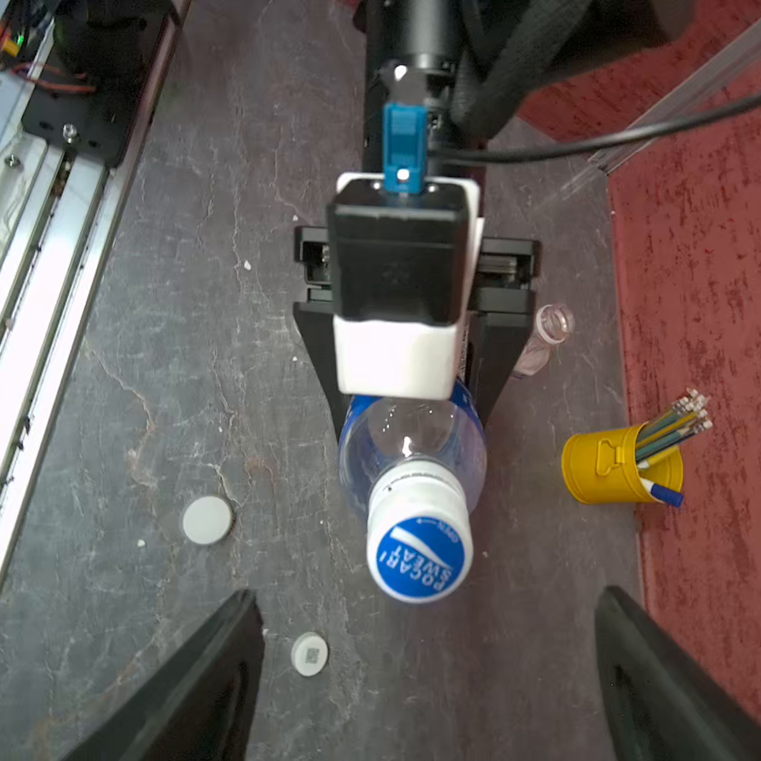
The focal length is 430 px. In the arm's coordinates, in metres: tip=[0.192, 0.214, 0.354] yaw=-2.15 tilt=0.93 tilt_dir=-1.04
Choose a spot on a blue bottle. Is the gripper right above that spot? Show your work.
Blue bottle: at (411, 455)
Going straight down, the gripper lands at: (223, 553)
Error right in the image ≈ 0.014 m
Error up in the image ≈ 0.039 m
Image right, in the arm's axes = (cos(yaw), sin(yaw)) = (cos(-2.15), sin(-2.15)) = (-0.547, -0.837)
Image up, in the arm's axes = (-sin(yaw), cos(yaw)) = (0.837, -0.547)
Move = error right × image right + error up × image up = 0.014 × (-0.547, -0.837) + 0.039 × (0.837, -0.547) = (0.025, -0.033) m
Target = tip + move = (0.192, 0.214) + (0.025, -0.033) = (0.217, 0.181) m
Length of the move = √(0.025² + (-0.033)²) = 0.041 m
Lined up (within 0.02 m)? 0.041 ≥ 0.02, so no
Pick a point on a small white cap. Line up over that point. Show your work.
Small white cap: at (420, 537)
Going straight down, the gripper lands at: (223, 553)
Error right in the image ≈ 0.007 m
Error up in the image ≈ 0.015 m
Image right, in the arm's axes = (cos(yaw), sin(yaw)) = (cos(-2.15), sin(-2.15)) = (-0.547, -0.837)
Image up, in the arm's axes = (-sin(yaw), cos(yaw)) = (0.837, -0.547)
Move = error right × image right + error up × image up = 0.007 × (-0.547, -0.837) + 0.015 × (0.837, -0.547) = (0.009, -0.014) m
Target = tip + move = (0.192, 0.214) + (0.009, -0.014) = (0.201, 0.200) m
Length of the move = √(0.009² + (-0.014)²) = 0.017 m
Already lined up (within 0.02 m)? 0.017 < 0.02, so yes
